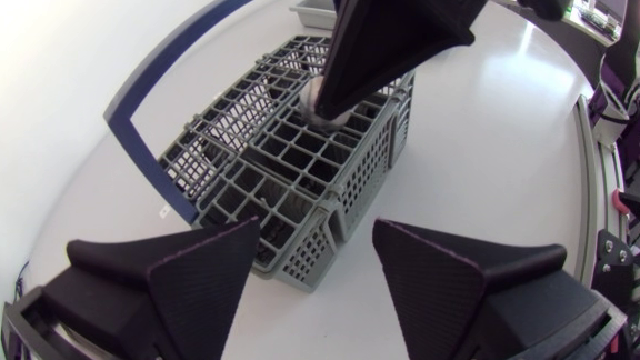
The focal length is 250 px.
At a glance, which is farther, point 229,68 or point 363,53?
point 229,68

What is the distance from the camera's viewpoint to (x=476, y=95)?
32.1 cm

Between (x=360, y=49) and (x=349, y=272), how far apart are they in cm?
19.9

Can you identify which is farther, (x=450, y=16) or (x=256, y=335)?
(x=256, y=335)

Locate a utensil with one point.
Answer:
(317, 95)

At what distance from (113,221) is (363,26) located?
0.44 m

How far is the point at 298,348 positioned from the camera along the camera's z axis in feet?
0.65

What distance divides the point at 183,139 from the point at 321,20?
0.44m

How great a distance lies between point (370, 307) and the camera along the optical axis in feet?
0.68

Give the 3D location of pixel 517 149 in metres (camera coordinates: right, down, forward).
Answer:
(0.265, -0.035, 0.261)

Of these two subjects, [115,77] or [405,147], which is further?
[115,77]

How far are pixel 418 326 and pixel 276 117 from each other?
0.544 feet

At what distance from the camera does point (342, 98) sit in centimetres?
10.8

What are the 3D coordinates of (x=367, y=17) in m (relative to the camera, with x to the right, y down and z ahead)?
(0.019, -0.063, 0.082)

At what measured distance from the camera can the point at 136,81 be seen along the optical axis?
7.3 cm

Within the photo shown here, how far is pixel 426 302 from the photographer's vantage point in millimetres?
63

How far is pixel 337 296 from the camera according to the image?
0.721 ft

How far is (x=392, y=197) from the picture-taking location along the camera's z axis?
263 mm
